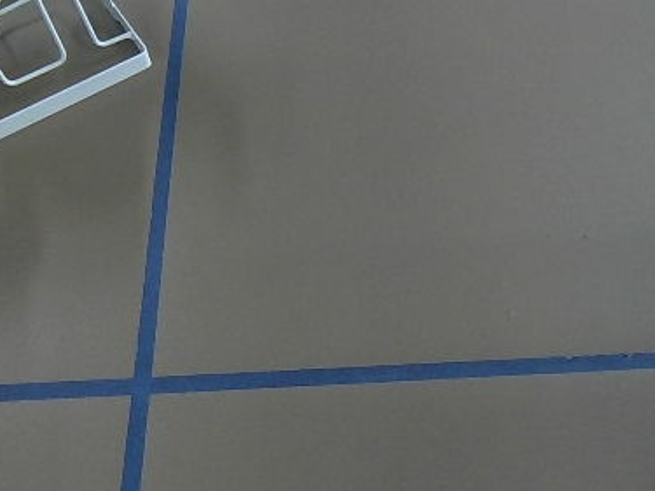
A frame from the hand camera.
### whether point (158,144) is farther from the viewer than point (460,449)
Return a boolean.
True

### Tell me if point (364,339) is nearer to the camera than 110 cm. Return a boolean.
True

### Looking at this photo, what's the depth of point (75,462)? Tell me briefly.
Around 42.8 cm.

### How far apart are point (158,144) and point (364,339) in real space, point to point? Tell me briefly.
I get 19.4 cm.

